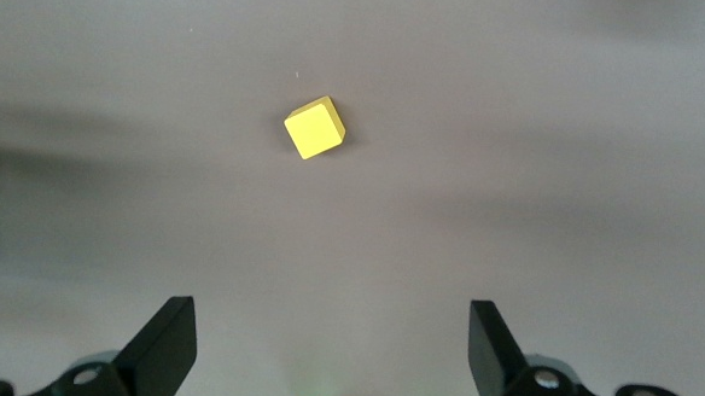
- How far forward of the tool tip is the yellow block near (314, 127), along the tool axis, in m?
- 0.353 m
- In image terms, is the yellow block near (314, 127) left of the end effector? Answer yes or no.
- Yes
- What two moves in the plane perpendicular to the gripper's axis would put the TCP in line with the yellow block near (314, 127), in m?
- 0.044 m to the left, 0.035 m up
